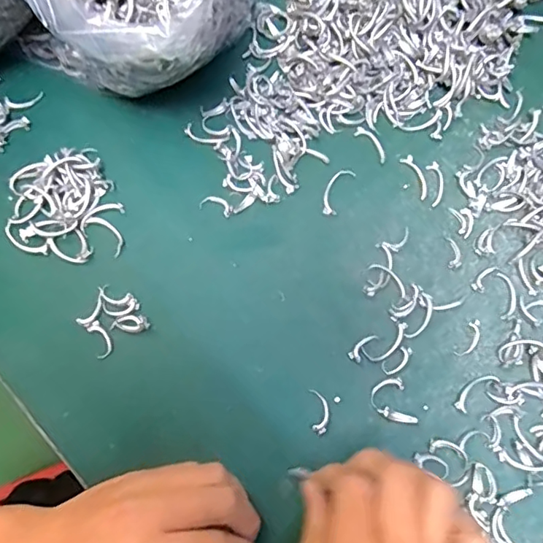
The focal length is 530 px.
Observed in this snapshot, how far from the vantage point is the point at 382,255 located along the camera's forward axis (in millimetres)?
333

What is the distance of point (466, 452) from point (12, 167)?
0.334 meters

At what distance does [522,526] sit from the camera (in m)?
0.290

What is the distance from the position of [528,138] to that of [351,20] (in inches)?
5.60

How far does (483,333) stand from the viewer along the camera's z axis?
1.049 feet

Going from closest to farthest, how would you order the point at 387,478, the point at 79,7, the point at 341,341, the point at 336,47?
1. the point at 387,478
2. the point at 79,7
3. the point at 341,341
4. the point at 336,47

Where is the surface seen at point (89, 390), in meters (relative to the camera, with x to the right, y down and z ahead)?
(-0.108, 0.070, 0.311)

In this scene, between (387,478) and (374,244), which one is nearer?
(387,478)

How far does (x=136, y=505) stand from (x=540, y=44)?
389 millimetres

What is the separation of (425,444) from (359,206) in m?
0.150

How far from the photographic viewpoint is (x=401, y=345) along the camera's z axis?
1.039ft

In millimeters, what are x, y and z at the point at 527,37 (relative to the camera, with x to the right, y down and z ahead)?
(180, -165, 371)

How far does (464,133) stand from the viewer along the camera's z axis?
355mm

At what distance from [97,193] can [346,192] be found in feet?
0.530

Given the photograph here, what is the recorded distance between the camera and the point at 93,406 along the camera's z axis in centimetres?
30.9

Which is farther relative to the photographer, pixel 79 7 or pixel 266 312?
pixel 266 312

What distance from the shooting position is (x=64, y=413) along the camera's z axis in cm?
30.8

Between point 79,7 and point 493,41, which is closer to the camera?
point 79,7

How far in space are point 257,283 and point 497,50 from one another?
0.235m

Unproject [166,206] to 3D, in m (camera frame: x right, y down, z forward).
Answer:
(-0.068, -0.042, 0.342)

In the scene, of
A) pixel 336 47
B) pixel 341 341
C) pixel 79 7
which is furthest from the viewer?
pixel 336 47

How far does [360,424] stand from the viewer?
12.01 inches

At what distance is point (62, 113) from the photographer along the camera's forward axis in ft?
1.189
